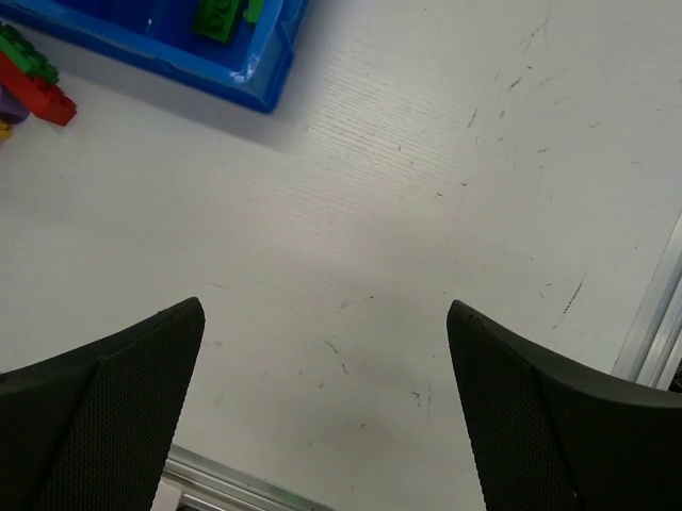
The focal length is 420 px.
the red block L/R of the jaws = left
Euclidean distance to the green lego at column 46, row 69 from fingertips = 37.4 cm
the blue tray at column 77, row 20 left or right of hand = left
forward reach from fingertips to the blue tray = 22.6 cm
